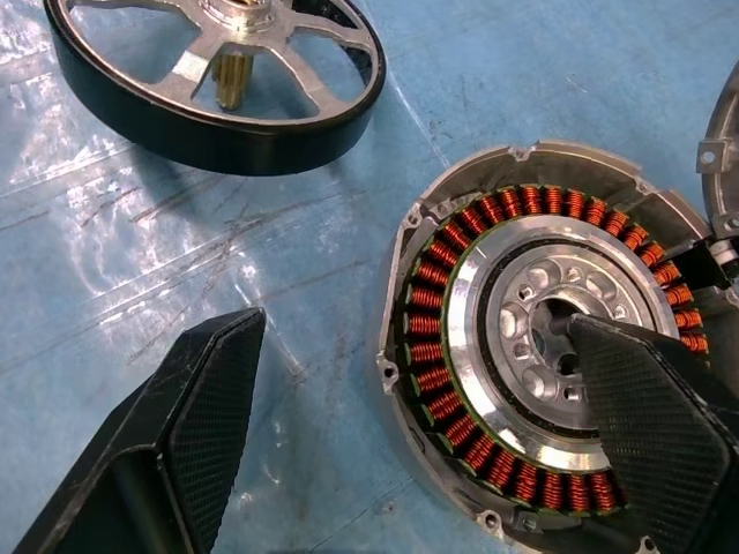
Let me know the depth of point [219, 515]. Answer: approx. 7.1 cm
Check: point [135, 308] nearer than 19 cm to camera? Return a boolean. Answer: true
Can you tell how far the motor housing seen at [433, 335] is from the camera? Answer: approx. 10.7 cm
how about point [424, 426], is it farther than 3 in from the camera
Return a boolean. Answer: true
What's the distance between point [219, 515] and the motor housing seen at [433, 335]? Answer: approx. 5.8 cm
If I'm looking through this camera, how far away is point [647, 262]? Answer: approx. 12.0 cm
